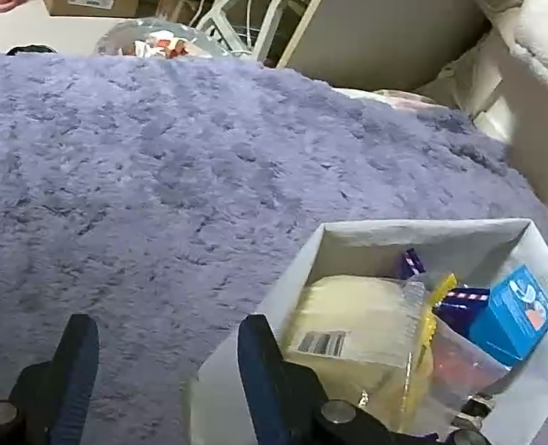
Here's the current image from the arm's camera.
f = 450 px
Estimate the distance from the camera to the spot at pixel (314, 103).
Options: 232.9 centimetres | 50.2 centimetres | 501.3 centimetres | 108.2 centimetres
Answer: 50.2 centimetres
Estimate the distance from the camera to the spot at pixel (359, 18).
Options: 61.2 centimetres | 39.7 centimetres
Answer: 61.2 centimetres
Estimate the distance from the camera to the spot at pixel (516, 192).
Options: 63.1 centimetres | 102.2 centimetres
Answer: 63.1 centimetres
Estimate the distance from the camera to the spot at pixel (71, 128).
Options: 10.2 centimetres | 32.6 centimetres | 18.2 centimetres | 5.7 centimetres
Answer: 32.6 centimetres
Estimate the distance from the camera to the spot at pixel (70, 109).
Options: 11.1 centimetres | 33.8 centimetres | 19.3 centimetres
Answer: 33.8 centimetres
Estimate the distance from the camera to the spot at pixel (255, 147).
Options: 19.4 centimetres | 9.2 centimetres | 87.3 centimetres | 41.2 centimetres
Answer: 41.2 centimetres
